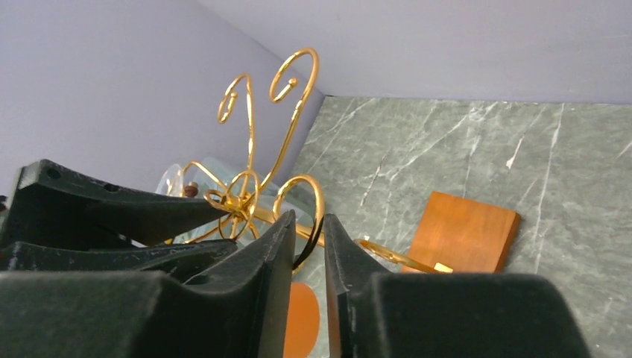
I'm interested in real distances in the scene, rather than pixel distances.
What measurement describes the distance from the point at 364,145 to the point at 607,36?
1.336 feet

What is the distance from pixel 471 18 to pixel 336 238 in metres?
0.358

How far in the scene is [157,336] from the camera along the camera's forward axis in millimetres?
34

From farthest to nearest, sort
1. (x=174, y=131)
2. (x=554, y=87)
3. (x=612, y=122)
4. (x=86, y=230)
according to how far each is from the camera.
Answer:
(x=174, y=131) > (x=554, y=87) > (x=612, y=122) > (x=86, y=230)

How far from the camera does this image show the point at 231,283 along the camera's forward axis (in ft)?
0.226

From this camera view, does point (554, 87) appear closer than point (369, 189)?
Yes

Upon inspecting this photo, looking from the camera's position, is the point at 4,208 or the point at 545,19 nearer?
the point at 4,208

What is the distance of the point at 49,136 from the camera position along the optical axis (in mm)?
571

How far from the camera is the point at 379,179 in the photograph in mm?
593

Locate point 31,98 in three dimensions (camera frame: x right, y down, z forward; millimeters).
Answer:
(-497, -135, 548)

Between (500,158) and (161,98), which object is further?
(161,98)

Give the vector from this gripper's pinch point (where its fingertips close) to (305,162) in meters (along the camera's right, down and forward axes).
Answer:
(-0.035, -0.054, 0.646)

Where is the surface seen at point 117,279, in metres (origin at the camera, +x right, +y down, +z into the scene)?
(-0.021, 0.011, 0.033)

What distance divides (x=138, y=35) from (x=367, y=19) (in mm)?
448

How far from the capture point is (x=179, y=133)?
0.690 m

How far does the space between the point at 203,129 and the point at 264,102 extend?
0.518 ft

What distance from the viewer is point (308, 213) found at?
25.83 inches

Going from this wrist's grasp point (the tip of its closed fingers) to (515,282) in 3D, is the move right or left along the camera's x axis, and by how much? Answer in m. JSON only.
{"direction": "right", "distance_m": 0.026}

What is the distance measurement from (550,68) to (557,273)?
0.758 ft

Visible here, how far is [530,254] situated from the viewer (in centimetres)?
37.3

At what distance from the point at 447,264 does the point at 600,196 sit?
0.182m

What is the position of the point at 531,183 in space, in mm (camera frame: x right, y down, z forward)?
(262, 7, 401)

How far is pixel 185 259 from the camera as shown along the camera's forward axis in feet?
0.700

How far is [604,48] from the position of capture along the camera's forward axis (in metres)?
0.314

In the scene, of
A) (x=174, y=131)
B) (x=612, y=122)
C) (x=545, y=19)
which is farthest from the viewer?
(x=174, y=131)

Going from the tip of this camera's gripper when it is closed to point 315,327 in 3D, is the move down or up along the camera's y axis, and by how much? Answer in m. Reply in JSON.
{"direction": "down", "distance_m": 0.143}

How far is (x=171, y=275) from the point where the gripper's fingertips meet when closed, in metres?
0.126
